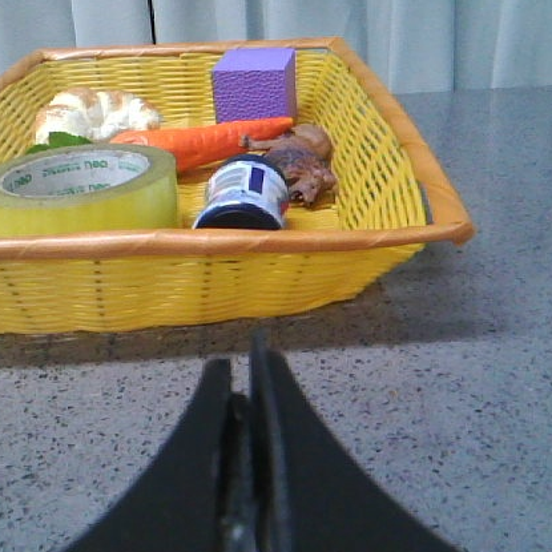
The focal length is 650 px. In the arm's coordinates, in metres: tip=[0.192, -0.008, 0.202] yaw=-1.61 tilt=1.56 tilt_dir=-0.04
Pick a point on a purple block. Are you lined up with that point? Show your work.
Purple block: pixel (254, 85)
Where the gripper would land, going straight down: below the picture
Gap right in the picture ≈ 0.009 m
Gap up in the picture ≈ 0.418 m
Picture right, in the arm's axes = (cos(yaw), sin(yaw)) = (cos(-1.61), sin(-1.61)) = (-0.039, -0.999)
Picture up, in the arm's axes = (-sin(yaw), cos(yaw)) = (0.999, -0.039)
Move = gap right · picture right + gap up · picture up = 0.009 · (-0.039, -0.999) + 0.418 · (0.999, -0.039) = (0.417, -0.025) m
Goal = tip + move = (0.192, -0.008) + (0.417, -0.025) = (0.609, -0.033) m
Distance to move = √(0.417² + (-0.025)²) = 0.418 m
Lined up (within 0.02 m)? 0.418 ≥ 0.02, so no
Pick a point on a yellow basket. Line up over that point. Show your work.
Yellow basket: pixel (132, 278)
Where the gripper would land, going straight down: below the picture
Gap right in the picture ≈ -0.050 m
Gap up in the picture ≈ 0.147 m
Picture right, in the arm's axes = (cos(yaw), sin(yaw)) = (cos(-1.61), sin(-1.61)) = (-0.039, -0.999)
Picture up, in the arm's axes = (-sin(yaw), cos(yaw)) = (0.999, -0.039)
Move = gap right · picture right + gap up · picture up = -0.050 · (-0.039, -0.999) + 0.147 · (0.999, -0.039) = (0.149, 0.044) m
Goal = tip + move = (0.192, -0.008) + (0.149, 0.044) = (0.341, 0.036) m
Distance to move = √(0.149² + 0.044²) = 0.155 m
Lined up before moving (within 0.02 m)? 0.155 ≥ 0.02, so no
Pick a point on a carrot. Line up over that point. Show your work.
Carrot: pixel (200, 140)
Where the gripper would land, going straight down: below the picture
Gap right in the picture ≈ -0.034 m
Gap up in the picture ≈ 0.363 m
Picture right, in the arm's axes = (cos(yaw), sin(yaw)) = (cos(-1.61), sin(-1.61)) = (-0.039, -0.999)
Picture up, in the arm's axes = (-sin(yaw), cos(yaw)) = (0.999, -0.039)
Move = gap right · picture right + gap up · picture up = -0.034 · (-0.039, -0.999) + 0.363 · (0.999, -0.039) = (0.364, 0.020) m
Goal = tip + move = (0.192, -0.008) + (0.364, 0.020) = (0.556, 0.012) m
Distance to move = √(0.364² + 0.020²) = 0.365 m
Lined up before moving (within 0.02 m)? 0.365 ≥ 0.02, so no
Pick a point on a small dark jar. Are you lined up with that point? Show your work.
Small dark jar: pixel (244, 194)
Where the gripper would land, going straight down: below the picture
Gap right in the picture ≈ -0.002 m
Gap up in the picture ≈ 0.209 m
Picture right, in the arm's axes = (cos(yaw), sin(yaw)) = (cos(-1.61), sin(-1.61)) = (-0.039, -0.999)
Picture up, in the arm's axes = (-sin(yaw), cos(yaw)) = (0.999, -0.039)
Move = gap right · picture right + gap up · picture up = -0.002 · (-0.039, -0.999) + 0.209 · (0.999, -0.039) = (0.209, -0.006) m
Goal = tip + move = (0.192, -0.008) + (0.209, -0.006) = (0.401, -0.014) m
Distance to move = √(0.209² + (-0.006)²) = 0.209 m
Lined up (within 0.02 m)? 0.209 ≥ 0.02, so no
